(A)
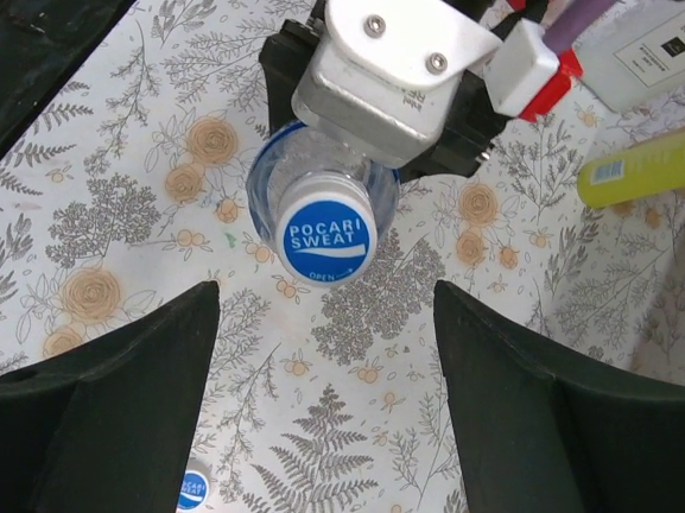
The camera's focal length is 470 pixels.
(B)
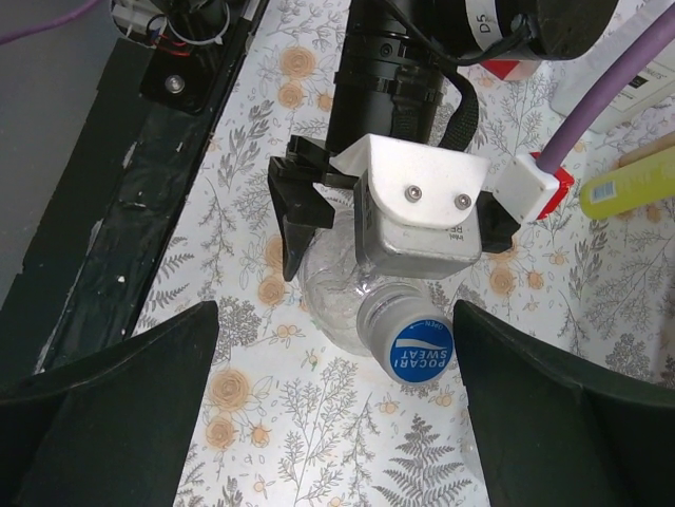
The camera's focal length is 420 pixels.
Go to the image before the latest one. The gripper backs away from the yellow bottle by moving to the left.
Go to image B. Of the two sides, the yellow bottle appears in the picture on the right.
